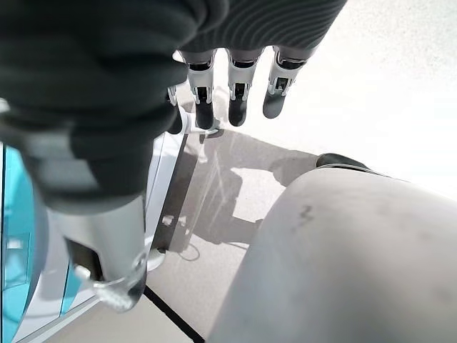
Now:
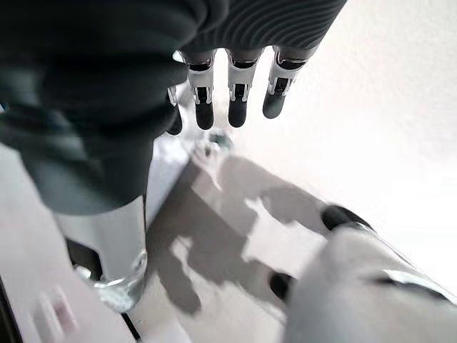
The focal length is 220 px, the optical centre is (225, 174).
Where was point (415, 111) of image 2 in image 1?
[389, 47]
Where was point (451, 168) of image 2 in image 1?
[436, 94]
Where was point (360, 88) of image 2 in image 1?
[330, 40]
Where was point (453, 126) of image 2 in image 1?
[429, 53]
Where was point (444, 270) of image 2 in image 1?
[450, 193]
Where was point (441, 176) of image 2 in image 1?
[428, 104]
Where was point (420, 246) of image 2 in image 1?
[423, 177]
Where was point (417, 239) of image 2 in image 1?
[418, 170]
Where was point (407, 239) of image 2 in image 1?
[408, 173]
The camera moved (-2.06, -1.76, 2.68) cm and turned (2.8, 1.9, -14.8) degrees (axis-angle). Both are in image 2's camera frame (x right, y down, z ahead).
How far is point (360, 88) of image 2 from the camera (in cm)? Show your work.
Same point in image 1: (330, 40)
Lens distortion: small
Corrected for the turn = (330, 40) rotated by (-2.8, -1.9, 14.8) degrees = (347, 85)
Shift in x = 347 − 360 = -13 px
Pixels from centre = 347 − 225 = 122 px
Depth = (focal length × move right − pixels from centre × move ahead) ÷ shift = (220 × (-2.06) − 122 × 2.68) ÷ (-13) = (-453.2 − 326.96) ÷ (-13) = -780.16 ÷ (-13) = 60.0 cm
